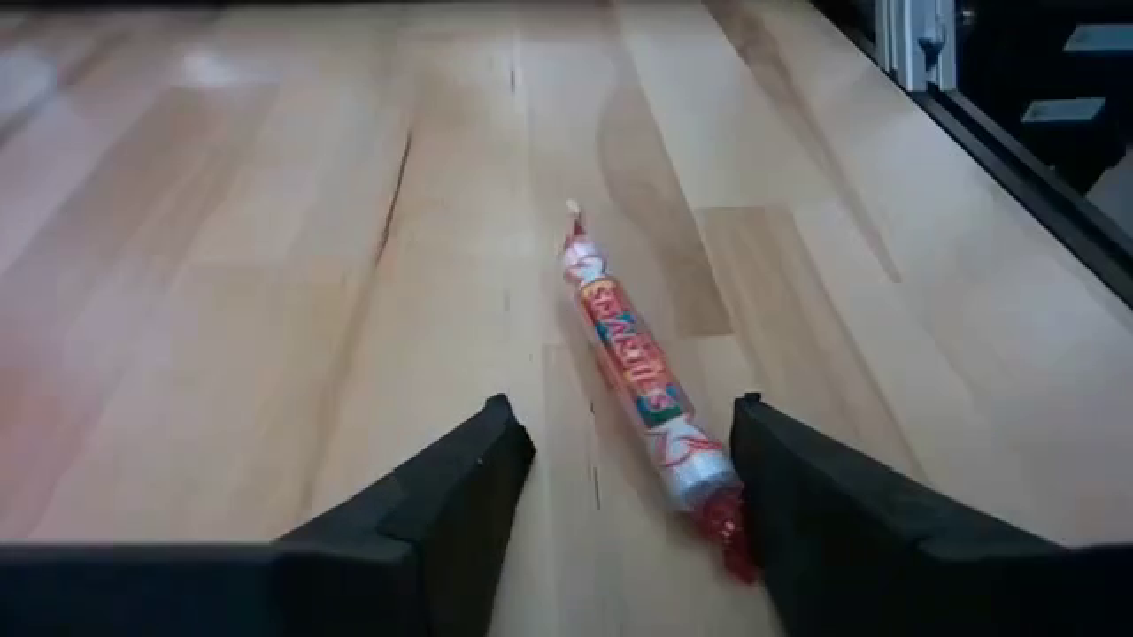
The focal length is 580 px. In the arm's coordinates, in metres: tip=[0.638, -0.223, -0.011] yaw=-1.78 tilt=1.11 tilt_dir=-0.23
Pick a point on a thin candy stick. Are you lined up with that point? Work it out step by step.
Thin candy stick: pixel (643, 384)
Where the gripper would land if lowered vertically: (624, 424)
Error right in the picture ≈ 0.002 m
Error up in the picture ≈ 0.004 m
Picture right, in the arm's axes = (cos(yaw), sin(yaw)) = (cos(-1.78), sin(-1.78)) = (-0.208, -0.978)
Picture up, in the arm's axes = (-sin(yaw), cos(yaw)) = (0.978, -0.208)
Move = error right · picture right + error up · picture up = 0.002 · (-0.208, -0.978) + 0.004 · (0.978, -0.208) = (0.003, -0.003) m
Target = tip + move = (0.638, -0.223) + (0.003, -0.003) = (0.641, -0.226) m
Distance to move = √(0.003² + (-0.003)²) = 0.004 m
Lined up (within 0.02 m)? 0.004 < 0.02, so yes
